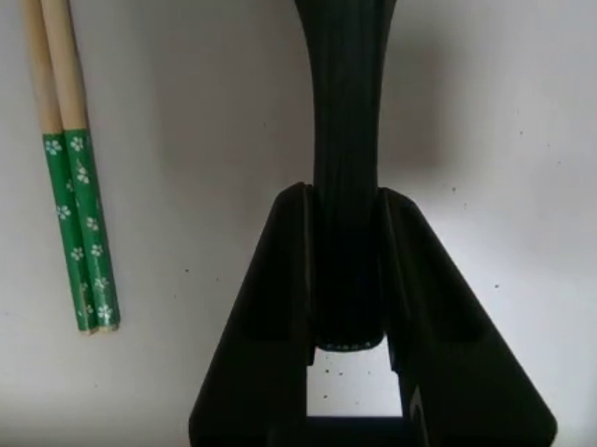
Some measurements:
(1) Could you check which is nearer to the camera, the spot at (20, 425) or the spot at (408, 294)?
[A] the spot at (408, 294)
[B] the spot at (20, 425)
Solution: A
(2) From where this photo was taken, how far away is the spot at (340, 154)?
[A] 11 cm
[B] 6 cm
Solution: A
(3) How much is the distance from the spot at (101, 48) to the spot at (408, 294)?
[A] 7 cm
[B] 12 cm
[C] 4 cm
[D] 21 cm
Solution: B
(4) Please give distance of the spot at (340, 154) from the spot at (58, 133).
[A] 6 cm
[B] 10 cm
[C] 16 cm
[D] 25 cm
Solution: B
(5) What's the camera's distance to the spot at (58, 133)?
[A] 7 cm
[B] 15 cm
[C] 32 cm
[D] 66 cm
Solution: B
